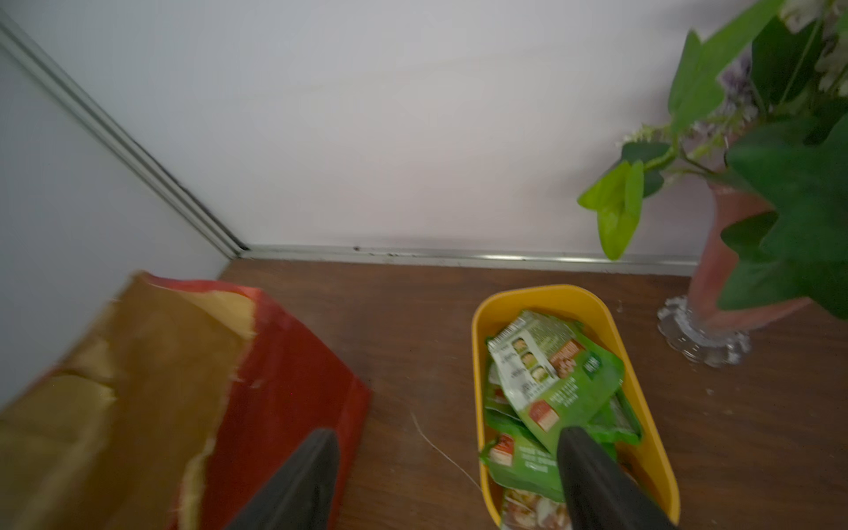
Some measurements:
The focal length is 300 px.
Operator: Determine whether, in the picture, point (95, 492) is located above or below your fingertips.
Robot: In the picture, point (95, 492) is below the fingertips.
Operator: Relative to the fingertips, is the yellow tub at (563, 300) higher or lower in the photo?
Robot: In the photo, the yellow tub at (563, 300) appears higher than the fingertips.
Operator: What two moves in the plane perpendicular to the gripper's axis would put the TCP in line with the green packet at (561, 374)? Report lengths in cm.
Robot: The alignment correction needed for the green packet at (561, 374) in the end effector's frame is 13.2 centimeters right and 14.5 centimeters down.
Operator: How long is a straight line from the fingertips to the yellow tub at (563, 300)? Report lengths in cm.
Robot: Straight-line range from the fingertips to the yellow tub at (563, 300): 33.4 centimeters.
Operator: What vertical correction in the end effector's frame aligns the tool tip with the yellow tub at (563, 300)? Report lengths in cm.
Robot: The TCP, moving up or down in the gripper's frame to center on the yellow tub at (563, 300), needs to go 12.2 centimeters down.
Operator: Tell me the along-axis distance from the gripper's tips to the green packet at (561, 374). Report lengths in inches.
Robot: In the pointing direction, the distance still to close between the jaws and the green packet at (561, 374) is 6.6 inches.
